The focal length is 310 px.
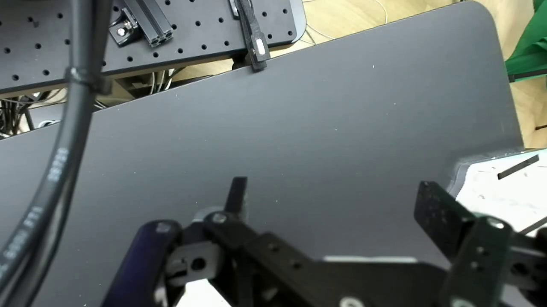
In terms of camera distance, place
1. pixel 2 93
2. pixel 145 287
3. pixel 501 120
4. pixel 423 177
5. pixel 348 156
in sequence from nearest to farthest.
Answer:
pixel 145 287 < pixel 2 93 < pixel 348 156 < pixel 423 177 < pixel 501 120

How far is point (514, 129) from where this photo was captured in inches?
22.30

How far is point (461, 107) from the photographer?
532mm

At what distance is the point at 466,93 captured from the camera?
0.535 metres

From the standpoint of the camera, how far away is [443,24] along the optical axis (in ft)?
1.700

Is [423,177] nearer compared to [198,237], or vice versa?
[198,237]

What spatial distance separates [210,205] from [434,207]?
320mm

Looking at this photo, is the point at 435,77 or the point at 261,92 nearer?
the point at 261,92

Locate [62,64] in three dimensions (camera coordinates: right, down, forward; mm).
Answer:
(-248, -106, 366)

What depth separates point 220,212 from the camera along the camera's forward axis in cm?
11.9

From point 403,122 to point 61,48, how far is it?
47.8 centimetres

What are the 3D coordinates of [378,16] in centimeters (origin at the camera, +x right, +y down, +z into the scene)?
(45.2, -60.9, 137.2)

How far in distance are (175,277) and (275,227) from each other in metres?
0.341

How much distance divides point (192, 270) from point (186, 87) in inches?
13.09

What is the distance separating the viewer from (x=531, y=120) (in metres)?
1.530

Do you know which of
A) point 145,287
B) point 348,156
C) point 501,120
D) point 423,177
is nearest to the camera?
point 145,287

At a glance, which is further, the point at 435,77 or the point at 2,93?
the point at 435,77

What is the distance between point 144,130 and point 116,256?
0.160 metres

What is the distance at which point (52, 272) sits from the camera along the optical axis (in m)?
0.369

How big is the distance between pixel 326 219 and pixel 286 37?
272mm

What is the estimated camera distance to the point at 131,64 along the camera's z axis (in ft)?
1.271

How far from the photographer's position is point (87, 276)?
1.243ft

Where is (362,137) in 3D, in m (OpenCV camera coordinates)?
(0.133, -0.027, 0.481)
